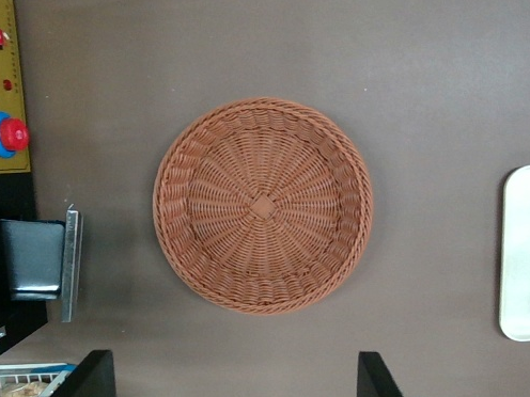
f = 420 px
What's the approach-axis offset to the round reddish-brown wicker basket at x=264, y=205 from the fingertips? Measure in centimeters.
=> 43.5
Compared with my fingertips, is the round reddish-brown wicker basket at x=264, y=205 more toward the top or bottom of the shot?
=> top
